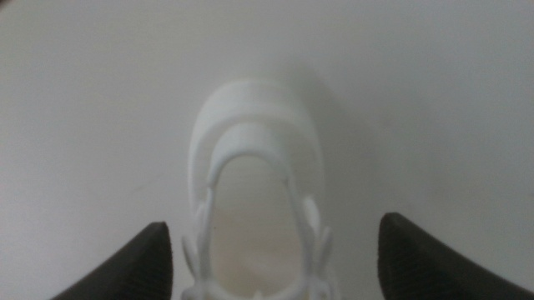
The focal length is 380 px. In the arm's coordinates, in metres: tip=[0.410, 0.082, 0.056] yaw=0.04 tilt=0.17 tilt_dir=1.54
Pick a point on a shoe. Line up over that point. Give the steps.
Shoe: at (254, 200)
Going straight down, the gripper lands at: (277, 195)
Offset right in the image ≈ -0.010 m
Offset up in the image ≈ -0.002 m
Image right, in the arm's axes = (cos(yaw), sin(yaw)) = (cos(0.04), sin(0.04)) = (0.999, 0.040)
Image up, in the arm's axes = (-sin(yaw), cos(yaw)) = (-0.040, 0.999)
Move = offset right * image right + offset up * image up = -0.010 * (0.999, 0.040) + (-0.002) * (-0.040, 0.999) = (-0.010, -0.002) m
New position = tip + move = (0.410, 0.082) + (-0.010, -0.002) = (0.400, 0.080) m
Distance to move = sqrt((-0.010)^2 + (-0.002)^2) = 0.010 m
Lined up to begin with (within 0.02 m)? 0.010 < 0.02, so yes
